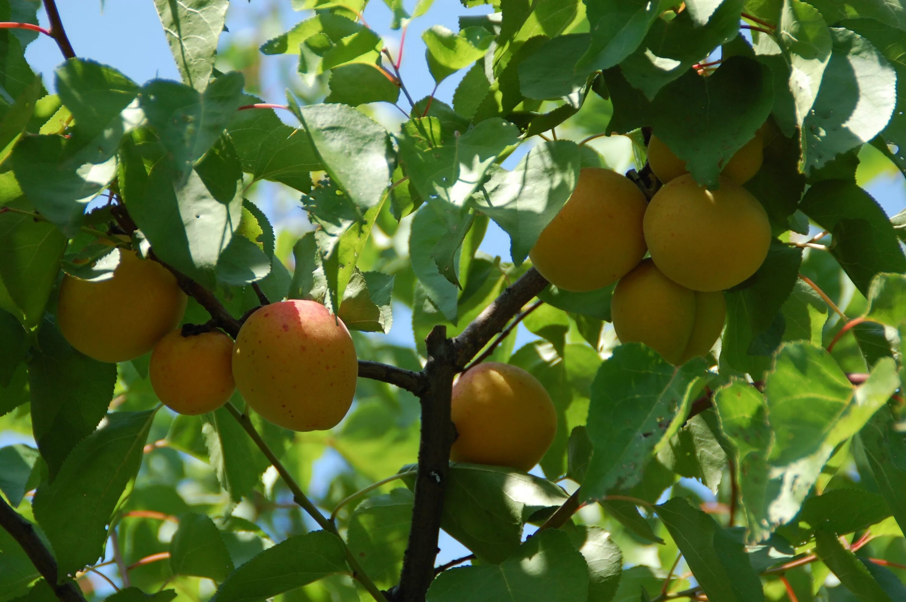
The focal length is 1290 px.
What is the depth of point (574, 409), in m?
0.601
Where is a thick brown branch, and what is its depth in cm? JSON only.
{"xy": [496, 317], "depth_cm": 52.1}
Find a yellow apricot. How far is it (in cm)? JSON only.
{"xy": [120, 310], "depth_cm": 45.2}
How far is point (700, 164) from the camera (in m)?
0.419
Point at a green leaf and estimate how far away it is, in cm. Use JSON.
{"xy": [91, 490], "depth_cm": 49.1}
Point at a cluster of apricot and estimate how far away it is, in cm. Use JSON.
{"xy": [209, 360], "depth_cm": 45.7}
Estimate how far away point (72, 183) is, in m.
0.407
